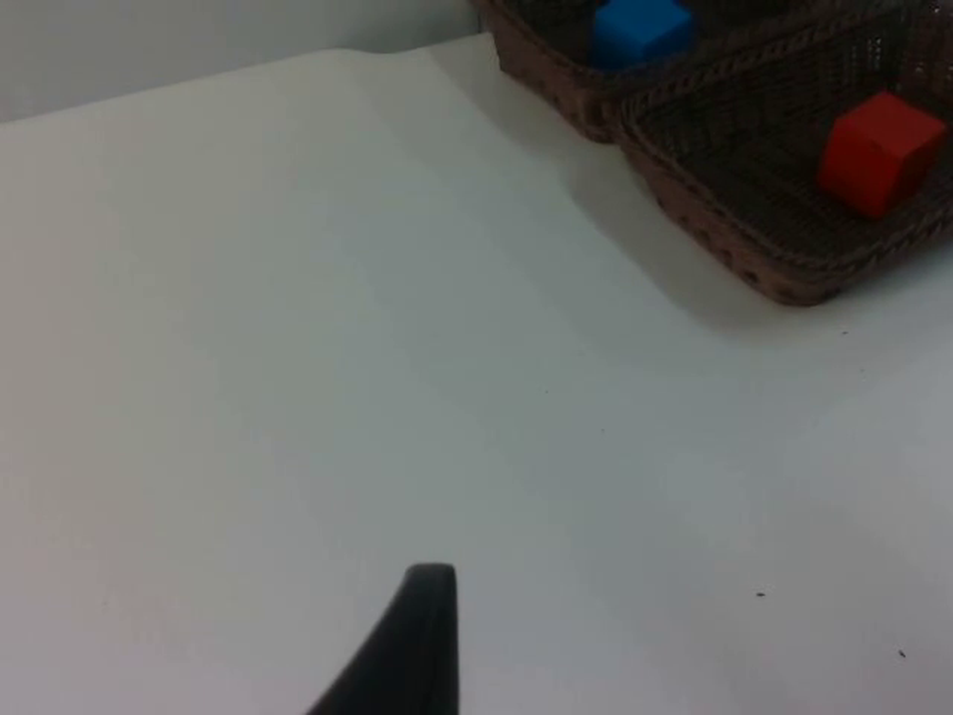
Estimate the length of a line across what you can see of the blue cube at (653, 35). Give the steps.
Real span ≈ 6.9 cm
Edges: (591, 35), (691, 35)
Span in pixels = 691 − 591 = 100 px
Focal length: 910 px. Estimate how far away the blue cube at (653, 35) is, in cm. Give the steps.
Distance from the camera = focal length × real span / span in pixels = 910 × 6.9 / 100 = 62.8 cm
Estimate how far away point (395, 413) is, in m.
0.504
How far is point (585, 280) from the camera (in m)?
0.569
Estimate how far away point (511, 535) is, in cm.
45.2
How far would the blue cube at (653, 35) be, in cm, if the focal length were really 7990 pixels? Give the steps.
Distance from the camera = focal length × real span / span in pixels = 7990 × 6.9 / 100 = 551.3 cm
